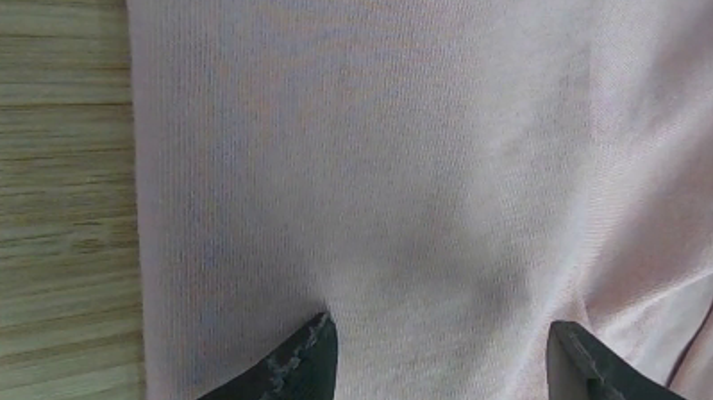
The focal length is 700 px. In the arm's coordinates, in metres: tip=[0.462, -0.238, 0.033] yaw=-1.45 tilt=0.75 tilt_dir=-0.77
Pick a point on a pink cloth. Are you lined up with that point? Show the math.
Pink cloth: at (485, 79)
Going straight down, the gripper lands at: (418, 310)
Gap right in the image ≈ 0.016 m
Gap up in the image ≈ 0.049 m
Image right, in the arm's axes = (cos(yaw), sin(yaw)) = (cos(-1.45), sin(-1.45)) = (0.121, -0.993)
Image up, in the arm's axes = (-sin(yaw), cos(yaw)) = (0.993, 0.121)
Move = gap right × image right + gap up × image up = 0.016 × (0.121, -0.993) + 0.049 × (0.993, 0.121) = (0.051, -0.010) m
Target = tip + move = (0.462, -0.238) + (0.051, -0.010) = (0.513, -0.248) m
Distance to move = √(0.051² + (-0.010)²) = 0.052 m
Lined up (within 0.02 m)? 0.052 ≥ 0.02, so no
